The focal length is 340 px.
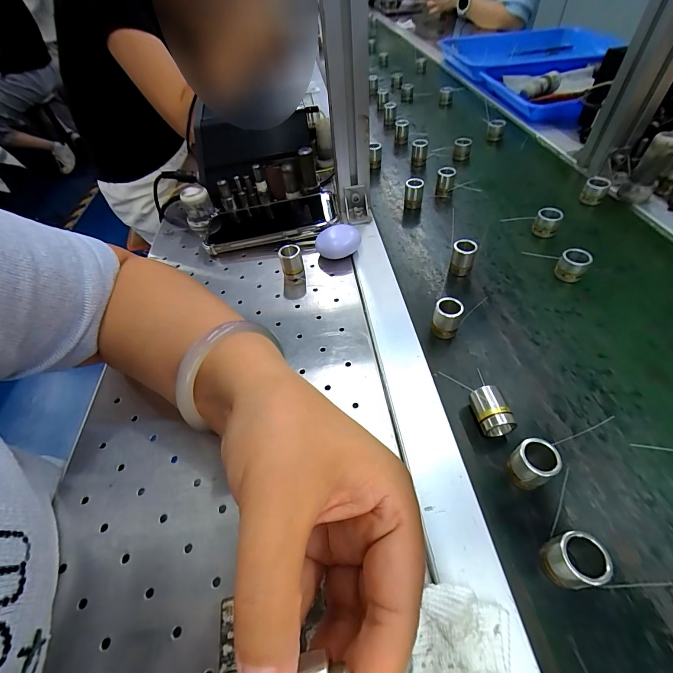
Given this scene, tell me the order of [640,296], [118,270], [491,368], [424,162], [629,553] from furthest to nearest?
[424,162] > [640,296] > [491,368] > [118,270] > [629,553]

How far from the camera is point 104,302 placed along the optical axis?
0.233m

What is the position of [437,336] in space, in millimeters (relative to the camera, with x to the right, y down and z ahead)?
(92, 0, 305)

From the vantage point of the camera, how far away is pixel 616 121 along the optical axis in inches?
16.07

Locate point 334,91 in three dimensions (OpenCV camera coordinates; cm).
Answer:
(-0.1, -24.1, 33.0)

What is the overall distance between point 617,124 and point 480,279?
0.285 m

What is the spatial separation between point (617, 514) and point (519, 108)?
24.27 inches

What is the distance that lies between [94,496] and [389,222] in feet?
1.310

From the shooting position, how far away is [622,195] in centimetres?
40.5

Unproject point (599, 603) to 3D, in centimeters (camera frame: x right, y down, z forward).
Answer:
(14.2, 14.3, 18.0)

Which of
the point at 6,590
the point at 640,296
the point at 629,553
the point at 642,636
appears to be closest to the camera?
the point at 6,590

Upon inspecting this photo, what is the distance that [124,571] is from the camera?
205 mm

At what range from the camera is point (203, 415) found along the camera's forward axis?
189mm

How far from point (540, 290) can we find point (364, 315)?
0.178 meters

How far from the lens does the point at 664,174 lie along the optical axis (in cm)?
39.3

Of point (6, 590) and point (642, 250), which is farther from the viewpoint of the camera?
point (642, 250)

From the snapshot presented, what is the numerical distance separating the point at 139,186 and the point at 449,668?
2.739ft

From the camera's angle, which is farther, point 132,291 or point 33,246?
point 132,291

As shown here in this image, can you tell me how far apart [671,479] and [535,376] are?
3.88 inches

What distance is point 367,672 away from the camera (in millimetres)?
106

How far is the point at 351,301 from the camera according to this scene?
1.093ft

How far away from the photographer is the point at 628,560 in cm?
19.2

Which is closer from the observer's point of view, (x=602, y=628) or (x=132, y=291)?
(x=602, y=628)
